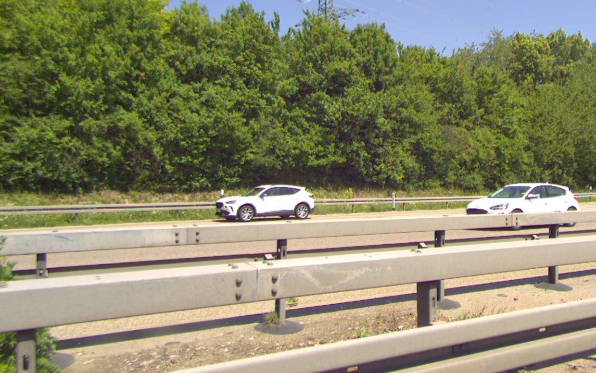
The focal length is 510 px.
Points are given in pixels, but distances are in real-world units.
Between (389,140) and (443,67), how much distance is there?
9.04 meters

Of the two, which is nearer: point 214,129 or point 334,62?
point 214,129

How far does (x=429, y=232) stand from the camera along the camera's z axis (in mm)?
5897

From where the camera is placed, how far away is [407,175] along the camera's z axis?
37.5 m

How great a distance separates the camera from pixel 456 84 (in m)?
44.1

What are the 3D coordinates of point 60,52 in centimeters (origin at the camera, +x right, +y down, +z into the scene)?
(-1109, -605, 2501)

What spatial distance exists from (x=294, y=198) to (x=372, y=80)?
17.3m

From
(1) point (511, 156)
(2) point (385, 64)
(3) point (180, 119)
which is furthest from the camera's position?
(1) point (511, 156)

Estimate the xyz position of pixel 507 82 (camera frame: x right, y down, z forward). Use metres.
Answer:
(22.01, -10.45, 51.71)

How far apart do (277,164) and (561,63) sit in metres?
45.1

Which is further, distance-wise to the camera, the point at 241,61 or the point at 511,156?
the point at 511,156

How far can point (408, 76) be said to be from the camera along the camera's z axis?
1600 inches

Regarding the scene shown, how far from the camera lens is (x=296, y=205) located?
22933mm

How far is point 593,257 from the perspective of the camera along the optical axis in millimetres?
3437

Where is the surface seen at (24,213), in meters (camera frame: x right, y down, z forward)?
(-10.34, 0.96, 20.61)

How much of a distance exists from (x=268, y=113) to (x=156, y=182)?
7.77 meters

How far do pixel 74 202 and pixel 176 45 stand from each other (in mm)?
12131

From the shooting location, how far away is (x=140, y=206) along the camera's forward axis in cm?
2272

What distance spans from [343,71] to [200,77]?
33.1 feet

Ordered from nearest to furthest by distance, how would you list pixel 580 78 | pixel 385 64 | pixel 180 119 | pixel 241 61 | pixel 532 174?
pixel 180 119
pixel 241 61
pixel 385 64
pixel 532 174
pixel 580 78

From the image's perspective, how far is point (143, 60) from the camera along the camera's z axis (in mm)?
27857

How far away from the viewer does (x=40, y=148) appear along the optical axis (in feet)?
80.6

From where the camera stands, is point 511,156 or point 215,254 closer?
point 215,254
